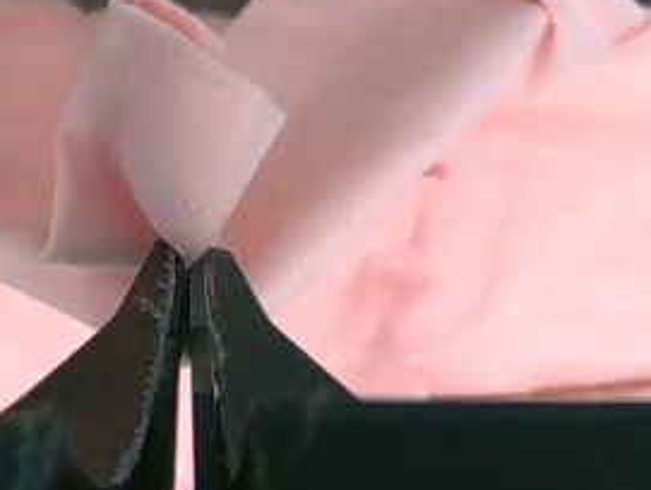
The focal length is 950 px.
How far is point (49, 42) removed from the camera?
27.7 cm

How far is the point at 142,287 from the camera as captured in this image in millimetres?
121

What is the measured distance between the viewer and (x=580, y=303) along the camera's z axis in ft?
1.224

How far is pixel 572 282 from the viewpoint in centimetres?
36.9

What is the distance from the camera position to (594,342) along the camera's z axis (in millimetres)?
381

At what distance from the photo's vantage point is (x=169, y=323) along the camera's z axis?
109 millimetres

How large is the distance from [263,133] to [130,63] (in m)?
0.025

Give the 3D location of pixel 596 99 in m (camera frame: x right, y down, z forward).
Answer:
(0.096, -0.053, 0.346)

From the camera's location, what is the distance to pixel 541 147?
1.137 ft

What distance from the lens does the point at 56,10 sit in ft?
0.910

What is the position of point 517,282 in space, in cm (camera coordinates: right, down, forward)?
(7.0, 1.3, 36.2)

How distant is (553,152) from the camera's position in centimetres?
34.8

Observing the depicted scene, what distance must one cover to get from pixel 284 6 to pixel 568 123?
13.4cm

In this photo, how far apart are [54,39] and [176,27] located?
5.33 inches

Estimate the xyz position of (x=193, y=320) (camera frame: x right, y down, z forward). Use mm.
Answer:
(-16, 9, 114)

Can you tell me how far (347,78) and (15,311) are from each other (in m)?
0.141
